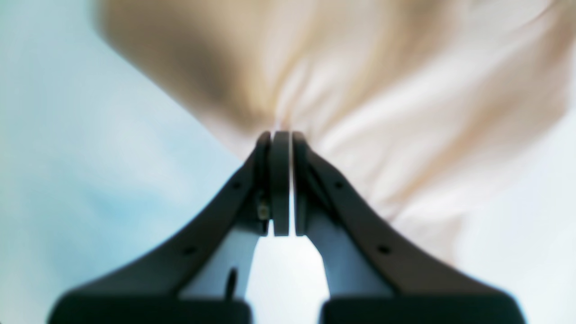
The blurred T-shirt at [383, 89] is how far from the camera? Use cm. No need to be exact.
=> ~17cm
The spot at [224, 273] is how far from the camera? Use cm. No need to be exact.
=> ~7cm
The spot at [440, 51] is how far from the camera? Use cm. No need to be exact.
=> ~17cm
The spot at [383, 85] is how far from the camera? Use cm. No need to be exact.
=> ~17cm
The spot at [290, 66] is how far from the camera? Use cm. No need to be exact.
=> ~16cm
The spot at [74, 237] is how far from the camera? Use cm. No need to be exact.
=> ~17cm
